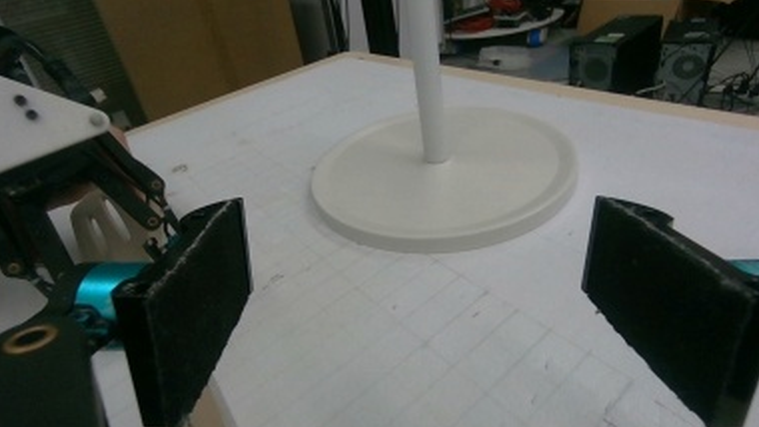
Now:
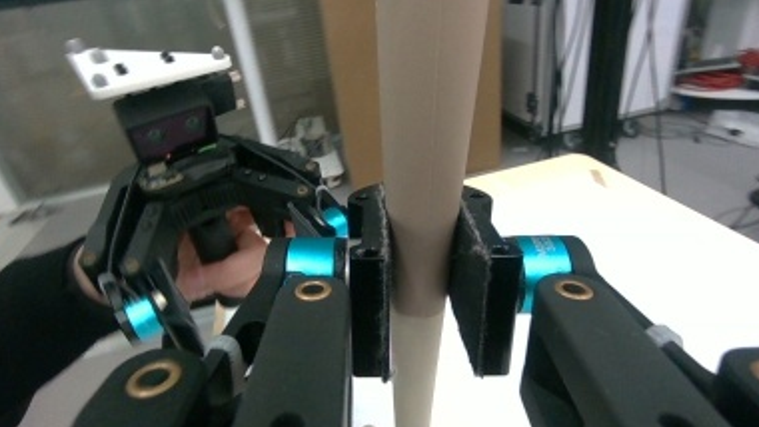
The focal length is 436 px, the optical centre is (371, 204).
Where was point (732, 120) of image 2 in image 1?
[493, 54]
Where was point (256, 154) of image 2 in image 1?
moved
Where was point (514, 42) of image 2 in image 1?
[303, 6]
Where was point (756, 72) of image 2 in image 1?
[500, 13]
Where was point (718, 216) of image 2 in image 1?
hidden
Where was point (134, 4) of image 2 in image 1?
out of view
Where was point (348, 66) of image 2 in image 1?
[135, 42]
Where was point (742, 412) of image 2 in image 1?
on the gripper
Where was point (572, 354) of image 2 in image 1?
on the gripper
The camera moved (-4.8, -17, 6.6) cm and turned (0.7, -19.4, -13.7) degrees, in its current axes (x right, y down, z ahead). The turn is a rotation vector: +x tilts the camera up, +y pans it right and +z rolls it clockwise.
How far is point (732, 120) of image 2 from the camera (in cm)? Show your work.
In image 1: (493, 54)
Lens distortion: small
Without the rotation = (493, 54) rotated by (-0.7, 19.4, 13.7) degrees = (715, 91)
Shift in y = 91 − 120 = -29 px
Pixels from centre = 91 − 204 = -113 px
Depth = (focal length × move down − pixels from centre × move ahead) ÷ shift = (436 × (-17) − (-113) × 6.6) ÷ (-29) = (-7412 − (-745.8)) ÷ (-29) = -6666.2 ÷ (-29) = 229.9 cm
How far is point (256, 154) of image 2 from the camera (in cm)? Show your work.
In image 1: it moved, so can't triangulate
Depth by eye ≈ 23.7 cm
